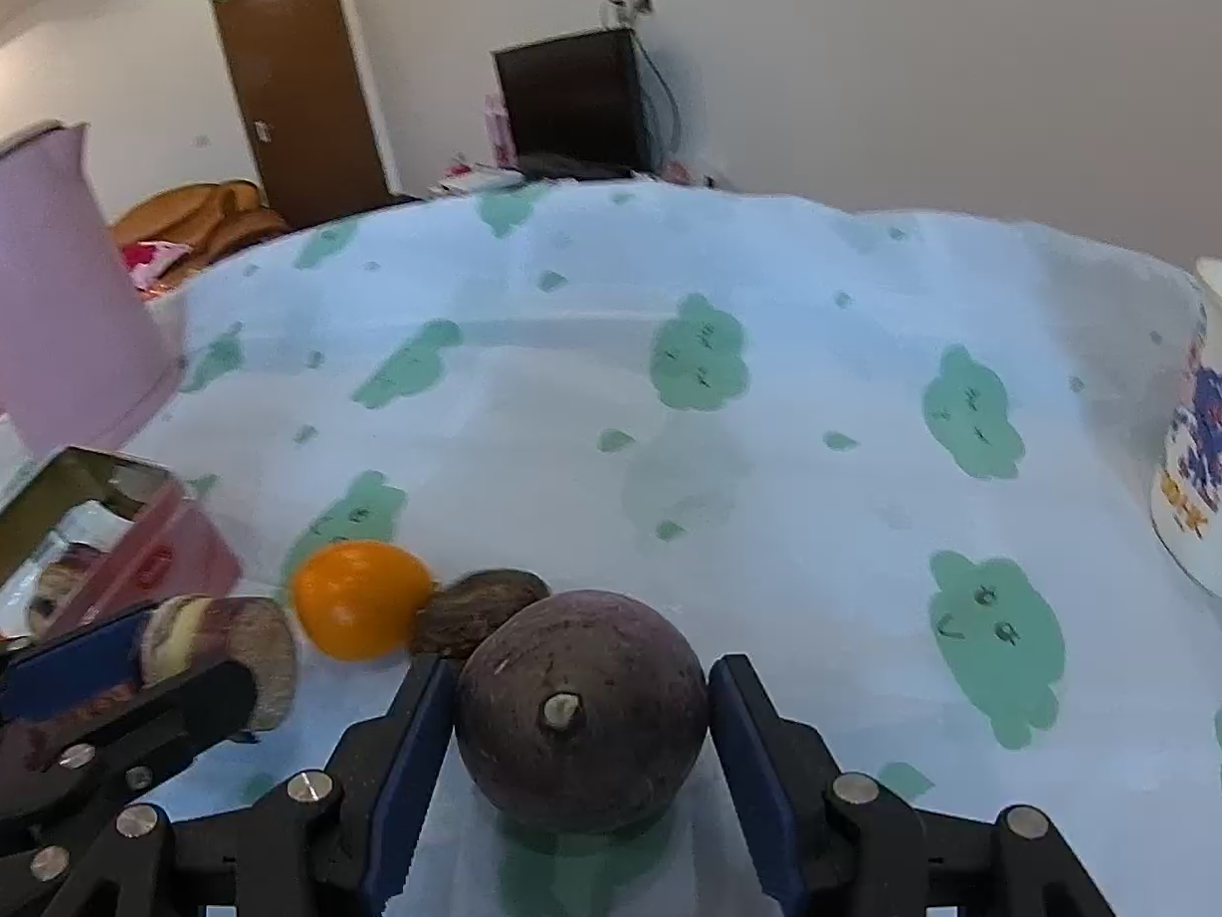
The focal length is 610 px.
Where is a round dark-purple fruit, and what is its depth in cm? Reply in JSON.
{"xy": [583, 707], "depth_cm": 9.9}
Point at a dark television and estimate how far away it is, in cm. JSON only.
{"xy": [572, 97], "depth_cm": 154.2}
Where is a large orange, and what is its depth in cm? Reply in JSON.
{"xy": [357, 590], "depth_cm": 15.5}
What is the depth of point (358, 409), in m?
0.283
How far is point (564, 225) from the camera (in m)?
0.290
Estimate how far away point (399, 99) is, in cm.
296.0
